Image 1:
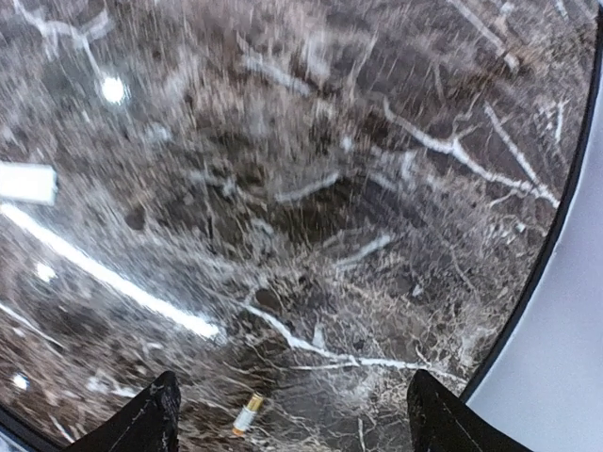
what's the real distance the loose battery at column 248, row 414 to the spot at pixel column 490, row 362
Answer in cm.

They're about 21.4 centimeters apart.

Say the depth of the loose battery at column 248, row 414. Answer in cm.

Roughly 21.2 centimeters from the viewpoint.

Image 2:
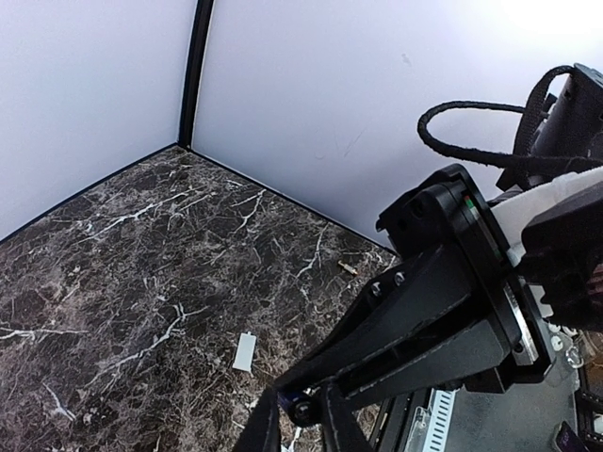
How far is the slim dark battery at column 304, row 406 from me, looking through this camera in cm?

I'd say 7.6 centimeters.

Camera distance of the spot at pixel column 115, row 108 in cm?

Depth: 61.5 centimeters.

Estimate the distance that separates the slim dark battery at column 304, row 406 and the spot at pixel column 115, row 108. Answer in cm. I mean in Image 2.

Just about 74.1 centimeters.

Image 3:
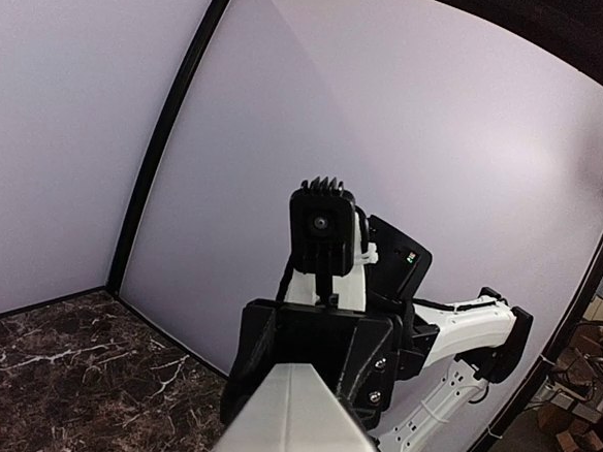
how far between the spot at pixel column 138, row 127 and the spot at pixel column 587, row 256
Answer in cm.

Estimated: 102.7 centimeters.

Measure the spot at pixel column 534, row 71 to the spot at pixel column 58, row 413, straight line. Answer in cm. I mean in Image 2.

Just about 94.3 centimeters.

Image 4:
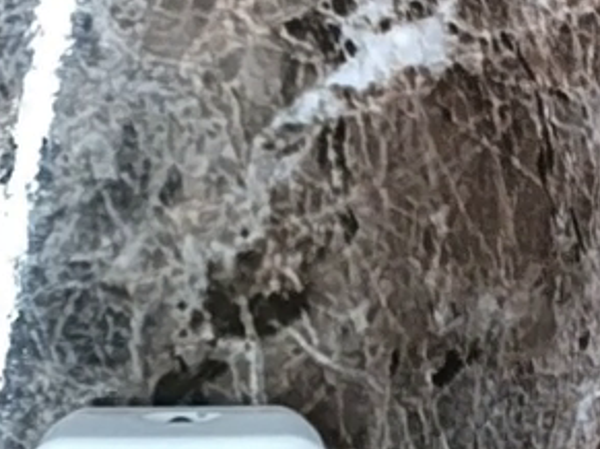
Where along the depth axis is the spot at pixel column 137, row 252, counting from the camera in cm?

It's 9.4 centimeters away.

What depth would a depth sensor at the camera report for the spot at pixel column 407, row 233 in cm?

About 9.8 centimeters.

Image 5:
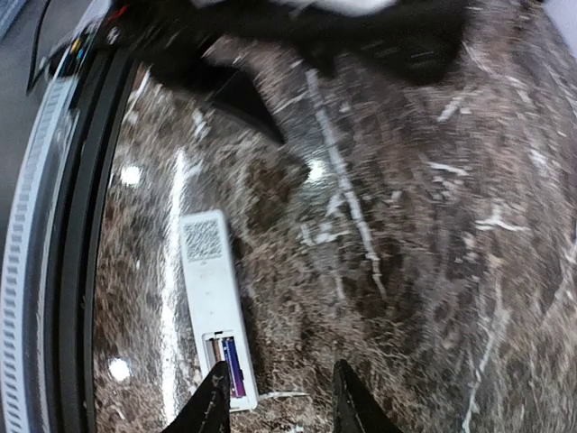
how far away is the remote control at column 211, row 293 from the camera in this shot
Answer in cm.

It's roughly 21.0 centimeters from the lens.

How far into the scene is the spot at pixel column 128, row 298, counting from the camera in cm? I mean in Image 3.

89.6 centimeters or so.

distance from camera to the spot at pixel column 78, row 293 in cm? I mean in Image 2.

Looks like 43.2 centimeters.

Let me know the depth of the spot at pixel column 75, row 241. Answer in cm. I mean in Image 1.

About 18.5 centimeters.

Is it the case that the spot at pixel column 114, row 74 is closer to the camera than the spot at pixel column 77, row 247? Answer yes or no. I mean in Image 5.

No.

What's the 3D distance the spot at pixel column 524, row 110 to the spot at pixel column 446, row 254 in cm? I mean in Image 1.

~13.9 centimeters

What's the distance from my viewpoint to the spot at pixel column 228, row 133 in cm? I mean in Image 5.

26.7 centimeters.

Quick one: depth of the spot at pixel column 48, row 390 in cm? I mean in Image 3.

Maybe 45.0 centimeters.

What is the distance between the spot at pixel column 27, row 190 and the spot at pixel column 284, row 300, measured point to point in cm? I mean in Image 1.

Close to 20.2 centimeters.

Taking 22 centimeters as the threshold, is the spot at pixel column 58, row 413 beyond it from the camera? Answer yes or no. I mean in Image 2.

Yes.

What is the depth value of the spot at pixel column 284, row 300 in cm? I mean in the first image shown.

It's about 20.4 centimeters away.

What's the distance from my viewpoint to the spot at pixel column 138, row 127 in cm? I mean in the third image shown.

That's 74.7 centimeters.

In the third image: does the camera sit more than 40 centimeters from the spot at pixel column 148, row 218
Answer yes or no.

Yes.

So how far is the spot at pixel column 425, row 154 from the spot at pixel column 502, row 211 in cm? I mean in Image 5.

approx 9.9 centimeters

